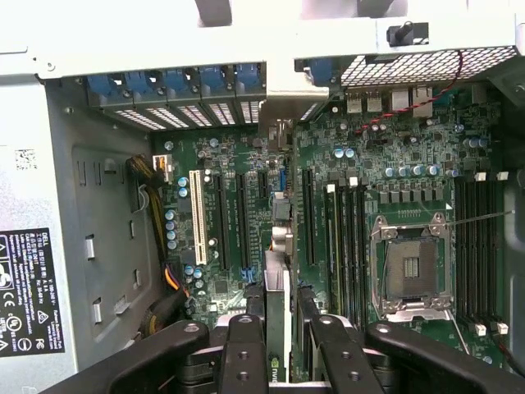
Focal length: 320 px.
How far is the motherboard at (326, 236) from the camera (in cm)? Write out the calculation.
Actual size ≈ 31.7 cm
Opposite edges: (168, 247), (501, 225)
Apparent size = √((501 − 168)² + (247 − 225)²) = 334 px
Distance from the camera = focal length × actual size ÷ apparent size = 320 × 31.7 ÷ 334 = 30.4 cm
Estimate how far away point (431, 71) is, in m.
0.229
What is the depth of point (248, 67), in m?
0.175
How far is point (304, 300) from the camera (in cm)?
13.4
